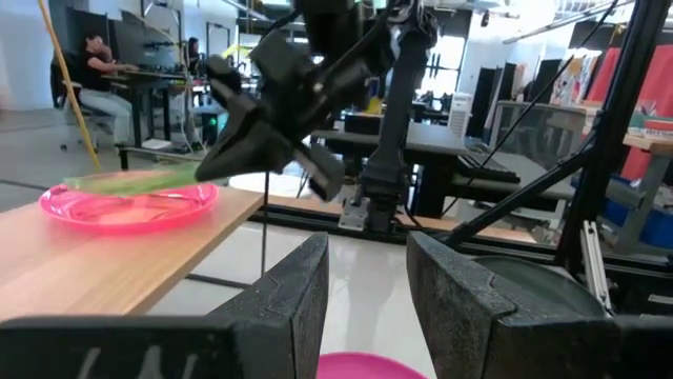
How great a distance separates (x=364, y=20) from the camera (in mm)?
340

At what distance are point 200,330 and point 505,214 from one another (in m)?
0.69

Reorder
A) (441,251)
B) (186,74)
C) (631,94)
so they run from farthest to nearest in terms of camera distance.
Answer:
(186,74) > (631,94) > (441,251)

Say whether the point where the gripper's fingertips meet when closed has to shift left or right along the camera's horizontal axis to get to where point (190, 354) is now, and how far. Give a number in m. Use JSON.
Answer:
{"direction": "left", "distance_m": 0.025}

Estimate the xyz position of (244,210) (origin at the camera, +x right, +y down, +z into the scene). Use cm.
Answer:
(-10.8, 2.0, 38.7)

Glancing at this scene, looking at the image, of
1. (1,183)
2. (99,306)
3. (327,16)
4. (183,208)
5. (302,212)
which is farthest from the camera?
(1,183)

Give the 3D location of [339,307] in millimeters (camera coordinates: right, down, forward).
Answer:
(0, 157, 463)

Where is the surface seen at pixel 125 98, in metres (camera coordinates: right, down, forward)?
(-2.290, -1.008, 3.613)

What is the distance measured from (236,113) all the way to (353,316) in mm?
295

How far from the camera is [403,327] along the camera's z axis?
0.44 meters

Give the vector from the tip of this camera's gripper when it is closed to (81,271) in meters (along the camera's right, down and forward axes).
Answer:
(-0.199, 0.038, 0.137)

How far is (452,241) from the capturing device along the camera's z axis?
0.67 meters

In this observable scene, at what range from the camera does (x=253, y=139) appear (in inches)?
12.25

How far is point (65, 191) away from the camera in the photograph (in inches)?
13.60

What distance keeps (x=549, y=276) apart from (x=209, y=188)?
1.776 ft

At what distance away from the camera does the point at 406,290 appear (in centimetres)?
52.1

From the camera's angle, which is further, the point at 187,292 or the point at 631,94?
the point at 631,94

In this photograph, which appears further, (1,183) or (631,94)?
(1,183)

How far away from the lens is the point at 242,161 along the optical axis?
31.0 centimetres

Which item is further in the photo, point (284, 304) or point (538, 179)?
point (538, 179)

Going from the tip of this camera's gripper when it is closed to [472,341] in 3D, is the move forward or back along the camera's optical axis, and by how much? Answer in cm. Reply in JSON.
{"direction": "back", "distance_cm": 4.4}

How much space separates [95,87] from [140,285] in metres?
4.22

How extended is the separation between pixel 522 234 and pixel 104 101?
406.6 centimetres

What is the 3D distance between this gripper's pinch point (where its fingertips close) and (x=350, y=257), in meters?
0.50

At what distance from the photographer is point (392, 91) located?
61.8 cm

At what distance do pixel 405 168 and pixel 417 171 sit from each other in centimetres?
32.1

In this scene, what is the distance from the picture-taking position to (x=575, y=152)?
1.969ft
